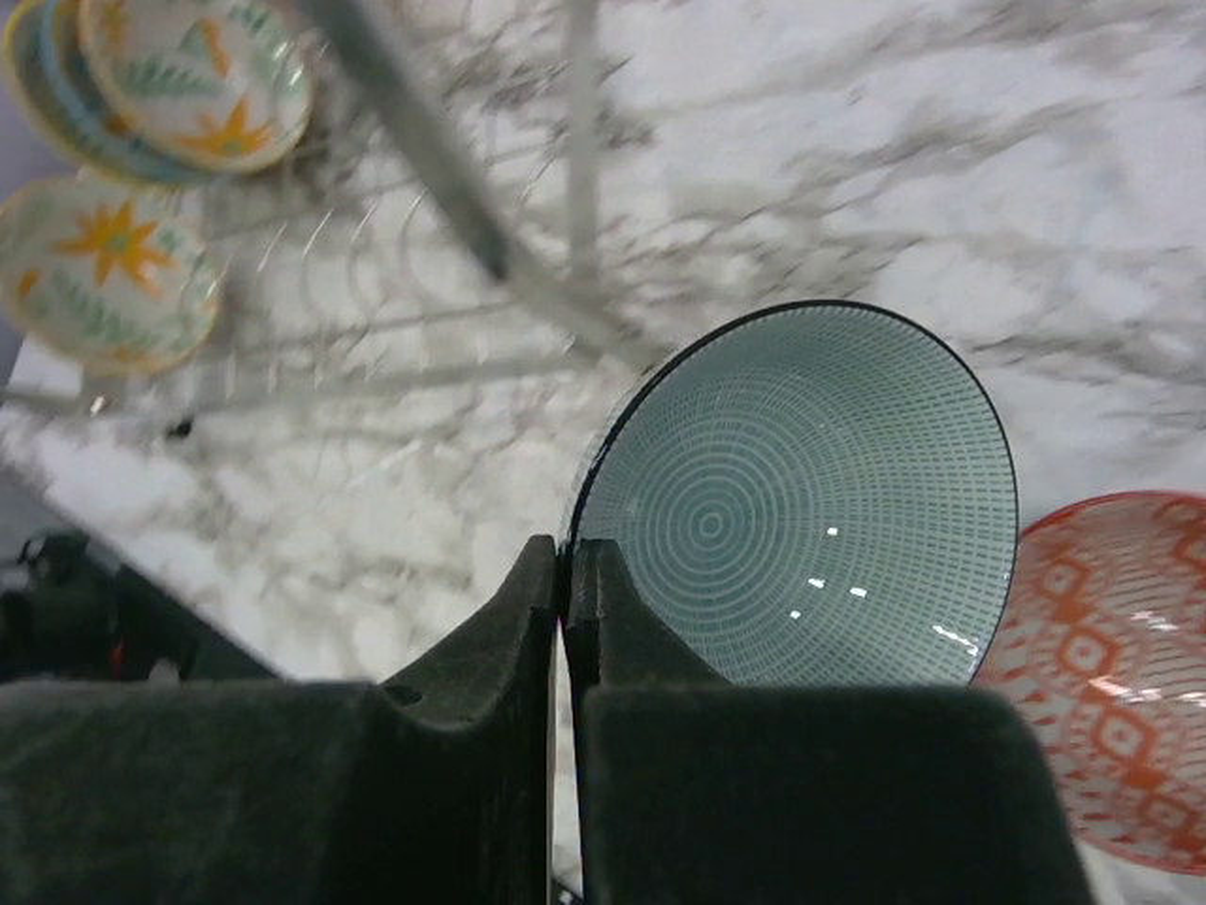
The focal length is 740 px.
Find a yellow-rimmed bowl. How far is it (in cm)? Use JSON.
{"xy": [208, 76], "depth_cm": 45.8}
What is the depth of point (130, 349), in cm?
46.4
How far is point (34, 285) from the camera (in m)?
0.444
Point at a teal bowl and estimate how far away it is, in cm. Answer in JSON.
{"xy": [801, 491], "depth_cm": 17.4}
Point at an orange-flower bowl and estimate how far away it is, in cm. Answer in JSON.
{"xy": [1099, 645], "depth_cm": 27.9}
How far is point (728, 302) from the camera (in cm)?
37.2
